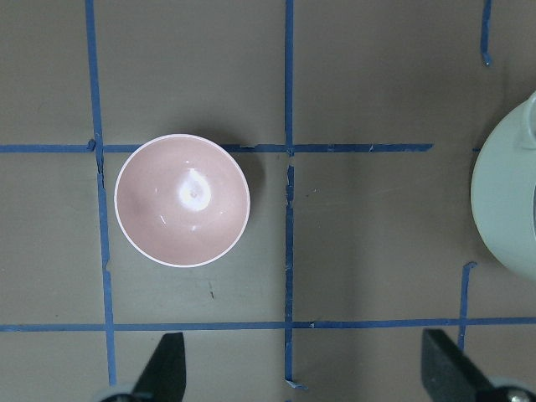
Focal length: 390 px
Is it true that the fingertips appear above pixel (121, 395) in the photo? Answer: yes
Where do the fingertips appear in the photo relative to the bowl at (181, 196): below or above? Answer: below
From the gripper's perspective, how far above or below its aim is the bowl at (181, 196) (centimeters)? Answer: up: 3.0
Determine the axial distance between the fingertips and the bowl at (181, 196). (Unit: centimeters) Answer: 33.5
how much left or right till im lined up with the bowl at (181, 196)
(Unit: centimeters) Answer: left: 12.5
